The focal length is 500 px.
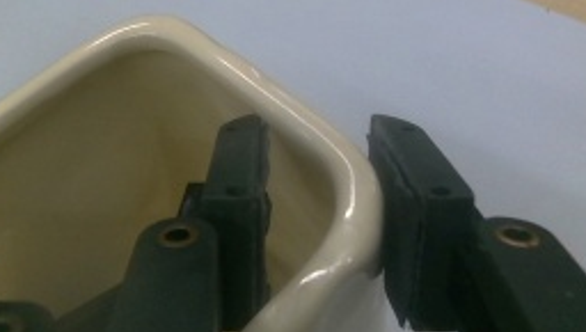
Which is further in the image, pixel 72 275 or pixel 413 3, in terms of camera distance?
pixel 413 3

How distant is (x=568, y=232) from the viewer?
0.207 metres

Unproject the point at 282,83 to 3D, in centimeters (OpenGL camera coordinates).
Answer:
(-0.6, 4.5, -27.0)

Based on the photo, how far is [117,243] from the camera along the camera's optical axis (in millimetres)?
151

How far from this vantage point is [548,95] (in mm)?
245

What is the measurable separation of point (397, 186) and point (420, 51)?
20.8 centimetres

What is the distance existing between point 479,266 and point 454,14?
24.6 cm

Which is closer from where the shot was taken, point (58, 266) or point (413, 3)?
point (58, 266)

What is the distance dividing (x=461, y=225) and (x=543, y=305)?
18 millimetres

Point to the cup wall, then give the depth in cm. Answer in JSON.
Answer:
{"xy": [133, 204], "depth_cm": 14.7}

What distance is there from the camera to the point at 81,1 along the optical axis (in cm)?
34.0

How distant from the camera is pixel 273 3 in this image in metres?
0.309

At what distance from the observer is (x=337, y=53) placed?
277 mm

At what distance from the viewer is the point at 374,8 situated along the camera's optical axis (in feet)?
0.965

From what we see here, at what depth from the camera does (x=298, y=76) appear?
0.890 ft

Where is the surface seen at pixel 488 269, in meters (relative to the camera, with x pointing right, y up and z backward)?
(0.025, -0.013, -0.066)

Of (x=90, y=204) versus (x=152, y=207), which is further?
(x=152, y=207)

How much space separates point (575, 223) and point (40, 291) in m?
0.197
